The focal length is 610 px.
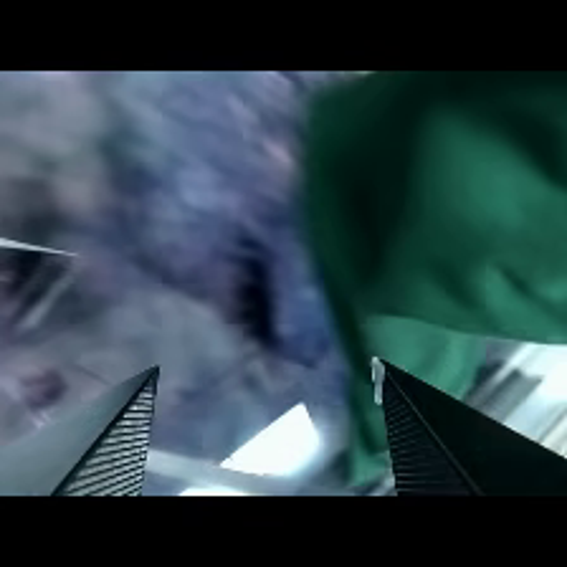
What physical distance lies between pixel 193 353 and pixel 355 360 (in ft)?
0.35

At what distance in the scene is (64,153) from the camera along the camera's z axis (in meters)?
0.22

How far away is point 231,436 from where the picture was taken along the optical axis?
0.963 feet

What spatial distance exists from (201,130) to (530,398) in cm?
33.5

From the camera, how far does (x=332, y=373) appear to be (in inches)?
12.99

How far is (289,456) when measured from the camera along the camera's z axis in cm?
32.1

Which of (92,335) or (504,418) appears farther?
(504,418)

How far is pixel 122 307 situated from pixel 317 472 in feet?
0.52

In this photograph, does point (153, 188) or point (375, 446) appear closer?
point (153, 188)

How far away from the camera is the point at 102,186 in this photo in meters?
0.23

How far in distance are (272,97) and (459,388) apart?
0.792 feet

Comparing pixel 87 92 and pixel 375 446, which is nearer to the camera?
pixel 87 92

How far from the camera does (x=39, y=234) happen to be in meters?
0.22

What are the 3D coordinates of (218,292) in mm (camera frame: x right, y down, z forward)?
(-20, 0, 274)

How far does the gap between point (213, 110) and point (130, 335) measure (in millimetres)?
101

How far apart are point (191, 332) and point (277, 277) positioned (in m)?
0.05

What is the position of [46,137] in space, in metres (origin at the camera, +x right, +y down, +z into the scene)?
(-0.078, -0.056, 0.219)

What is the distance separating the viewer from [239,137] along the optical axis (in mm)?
267

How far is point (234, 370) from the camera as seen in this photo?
0.942 ft

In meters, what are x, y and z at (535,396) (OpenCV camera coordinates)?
(0.204, 0.078, 0.457)

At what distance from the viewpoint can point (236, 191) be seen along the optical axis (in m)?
0.27
